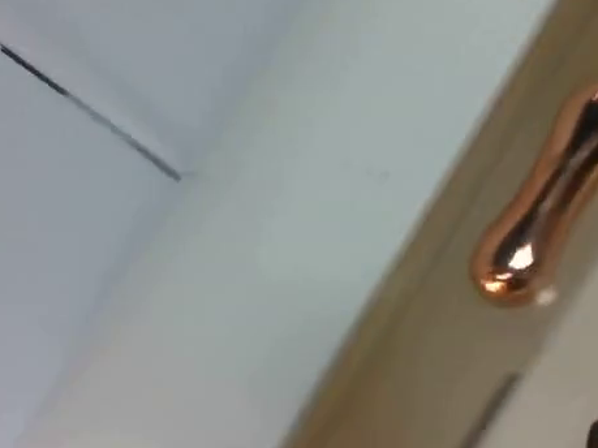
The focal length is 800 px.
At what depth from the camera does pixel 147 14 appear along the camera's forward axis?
0.434 m

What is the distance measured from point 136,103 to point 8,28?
0.297 feet

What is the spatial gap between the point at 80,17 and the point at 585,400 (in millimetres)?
310

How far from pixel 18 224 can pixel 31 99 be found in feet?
0.244

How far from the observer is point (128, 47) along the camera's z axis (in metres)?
0.436

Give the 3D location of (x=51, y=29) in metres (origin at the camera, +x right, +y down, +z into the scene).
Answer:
(-0.120, -0.094, 0.399)

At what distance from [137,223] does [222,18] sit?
0.137 metres

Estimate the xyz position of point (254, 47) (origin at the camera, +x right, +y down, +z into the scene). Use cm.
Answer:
(-2.7, -11.0, 50.4)

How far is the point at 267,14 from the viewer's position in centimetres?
49.8

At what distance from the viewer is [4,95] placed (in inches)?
15.73

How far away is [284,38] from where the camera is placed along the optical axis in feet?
1.687

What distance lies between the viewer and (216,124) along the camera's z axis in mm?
516

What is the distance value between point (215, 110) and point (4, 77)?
0.144 meters

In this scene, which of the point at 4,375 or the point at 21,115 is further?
the point at 4,375

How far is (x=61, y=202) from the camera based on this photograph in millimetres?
459

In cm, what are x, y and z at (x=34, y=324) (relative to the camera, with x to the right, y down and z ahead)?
(-16.1, 6.2, 49.3)

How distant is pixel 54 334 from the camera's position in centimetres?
50.9

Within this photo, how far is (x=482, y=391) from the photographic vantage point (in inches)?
15.86

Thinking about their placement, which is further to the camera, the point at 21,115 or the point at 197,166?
the point at 197,166

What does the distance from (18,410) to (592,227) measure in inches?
14.56
